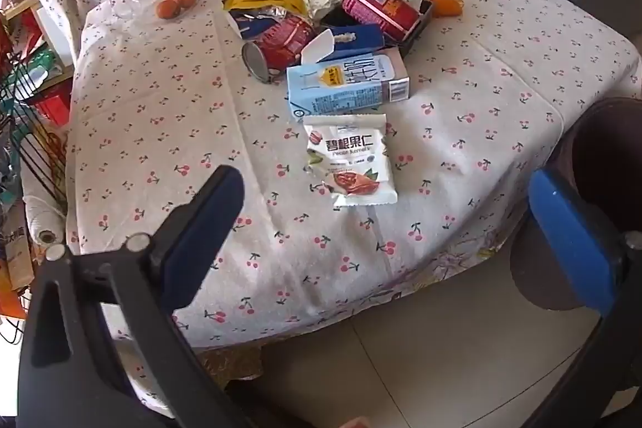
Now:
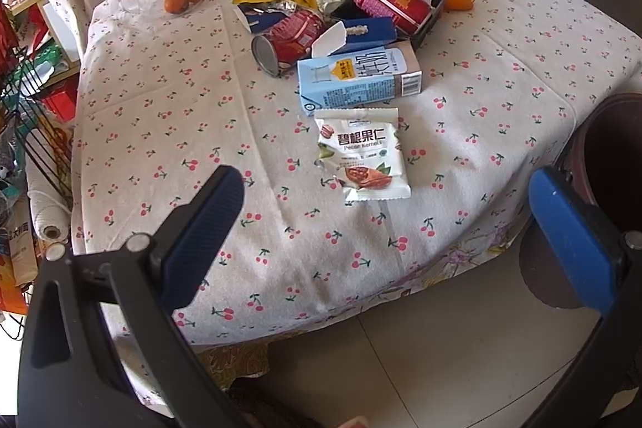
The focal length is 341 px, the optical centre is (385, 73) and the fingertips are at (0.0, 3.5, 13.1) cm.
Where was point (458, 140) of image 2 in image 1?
[445, 146]
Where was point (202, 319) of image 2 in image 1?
[195, 322]
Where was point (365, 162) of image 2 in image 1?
[353, 167]
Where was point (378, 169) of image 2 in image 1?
[365, 174]
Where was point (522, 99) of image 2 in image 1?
[509, 105]
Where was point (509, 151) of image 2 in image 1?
[496, 157]
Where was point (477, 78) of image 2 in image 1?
[465, 84]
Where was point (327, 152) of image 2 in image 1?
[316, 158]
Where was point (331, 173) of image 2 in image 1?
[319, 179]
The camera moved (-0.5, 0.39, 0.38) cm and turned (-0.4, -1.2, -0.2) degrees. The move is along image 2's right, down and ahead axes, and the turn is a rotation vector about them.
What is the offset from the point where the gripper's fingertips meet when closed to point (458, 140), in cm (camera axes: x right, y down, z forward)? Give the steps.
Same point in image 1: (445, 146)
Lens distortion: small
Without the rotation = (445, 146) rotated by (0.4, 1.2, 0.2) degrees = (452, 144)
Shift in x = 452 − 458 = -6 px, too small to triangulate
Depth ≈ 30.0 cm
Right of the camera ≈ 6.6 cm
Down from the camera ≈ 6.1 cm
Offset = (right, down, depth) − fingertips = (6.6, 6.1, 30.0) − (0.0, 3.5, 13.1) = (6.6, 2.6, 16.9) cm
If I closed now, would that point be between the fingertips? no
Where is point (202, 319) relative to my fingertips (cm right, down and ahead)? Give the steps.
Same point in image 1: (195, 322)
Lens distortion: too large to triangulate
Depth ≈ 18.1 cm
Right of the camera ≈ -14.0 cm
Down from the camera ≈ 18.8 cm
Offset = (right, down, depth) − fingertips = (-14.0, 18.8, 18.1) − (0.0, 3.5, 13.1) = (-14.0, 15.3, 5.0) cm
If I closed now, would that point be between the fingertips? no
